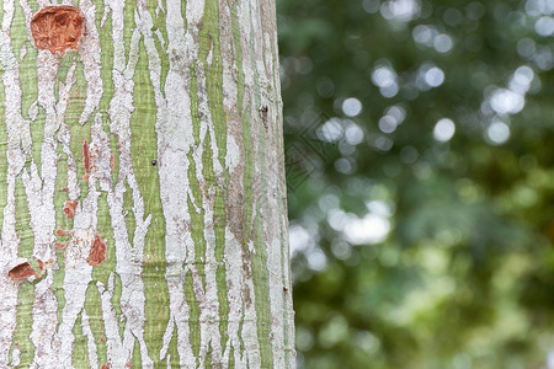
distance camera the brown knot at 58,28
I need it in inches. Around 33.2 inches
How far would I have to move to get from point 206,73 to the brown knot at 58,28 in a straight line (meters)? Around 0.117 meters
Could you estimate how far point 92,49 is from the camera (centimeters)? Around 83.9 centimeters
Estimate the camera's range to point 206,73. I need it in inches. Around 34.0 inches
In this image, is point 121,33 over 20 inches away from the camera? Yep
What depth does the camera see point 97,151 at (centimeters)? Around 82.5 centimeters
